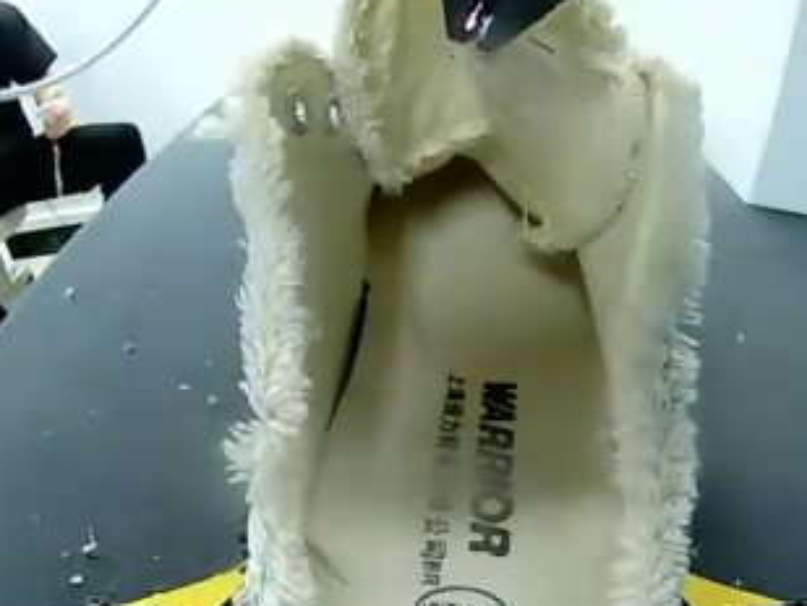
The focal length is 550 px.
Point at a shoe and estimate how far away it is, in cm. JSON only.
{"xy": [463, 455], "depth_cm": 11.4}
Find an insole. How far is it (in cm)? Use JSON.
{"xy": [463, 518], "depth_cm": 10.6}
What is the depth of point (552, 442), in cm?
11.4
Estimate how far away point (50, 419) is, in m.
0.15
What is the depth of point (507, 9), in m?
0.07
